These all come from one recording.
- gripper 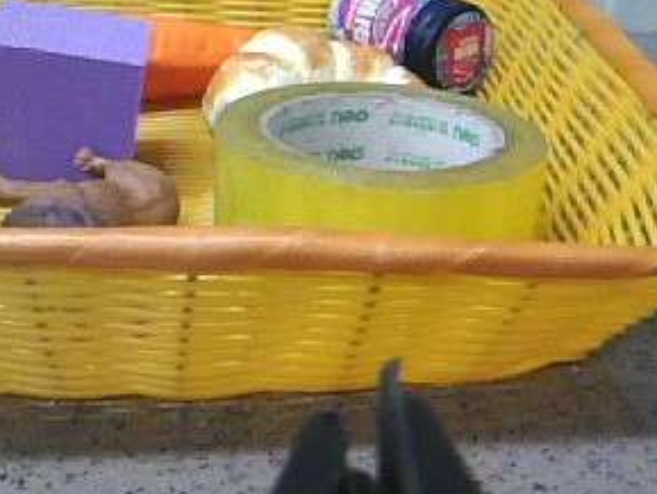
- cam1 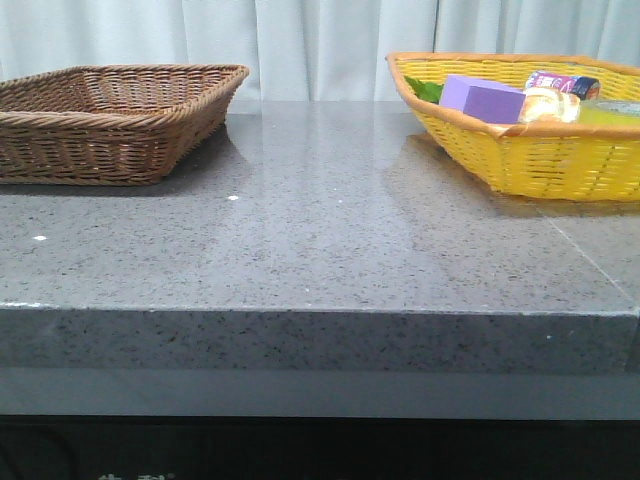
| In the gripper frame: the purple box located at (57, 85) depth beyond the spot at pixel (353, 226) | 0.09 m |
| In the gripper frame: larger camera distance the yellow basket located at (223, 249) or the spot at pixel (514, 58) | The spot at pixel (514, 58) |
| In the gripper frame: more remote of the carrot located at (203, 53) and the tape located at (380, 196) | The carrot |
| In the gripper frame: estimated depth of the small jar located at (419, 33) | 0.53 m |
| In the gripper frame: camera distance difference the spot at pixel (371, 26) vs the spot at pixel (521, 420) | 0.24 m |
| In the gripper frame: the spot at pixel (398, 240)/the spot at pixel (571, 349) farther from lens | The spot at pixel (571, 349) |
